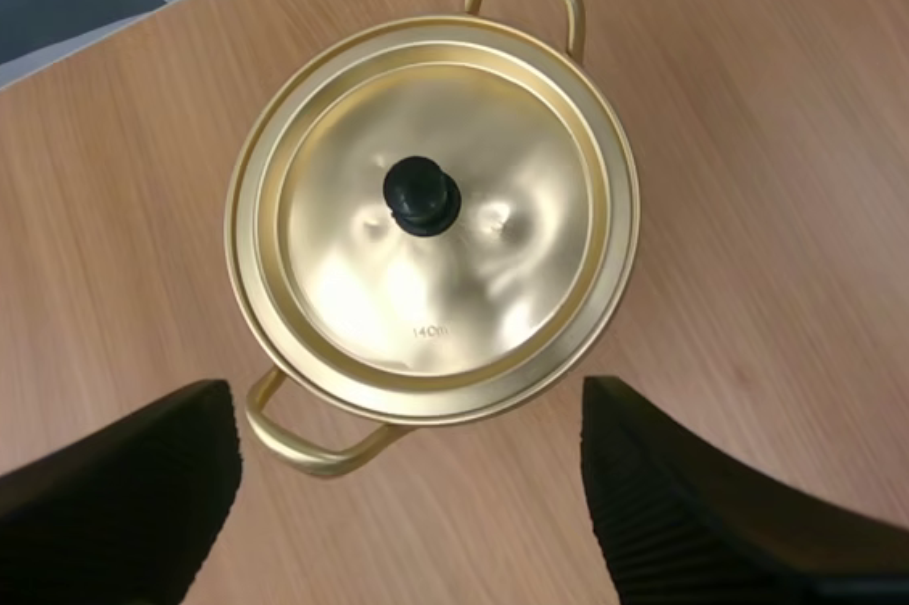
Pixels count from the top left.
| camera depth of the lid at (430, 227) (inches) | 9.5 |
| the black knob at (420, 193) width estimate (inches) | 1.3 |
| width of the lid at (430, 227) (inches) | 6.7 |
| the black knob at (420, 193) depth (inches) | 9.0 |
